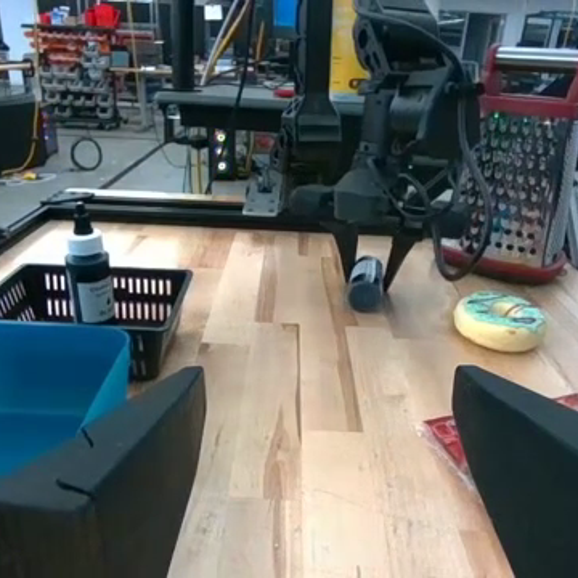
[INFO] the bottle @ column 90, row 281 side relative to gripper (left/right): left
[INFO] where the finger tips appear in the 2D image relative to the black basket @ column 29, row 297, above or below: below
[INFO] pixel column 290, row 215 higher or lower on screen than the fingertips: higher
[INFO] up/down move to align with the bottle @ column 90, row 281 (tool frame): 78mm down
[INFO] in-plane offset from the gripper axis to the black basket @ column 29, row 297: 239mm left, 104mm down
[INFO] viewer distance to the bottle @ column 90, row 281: 419mm
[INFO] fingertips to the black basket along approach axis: 334mm
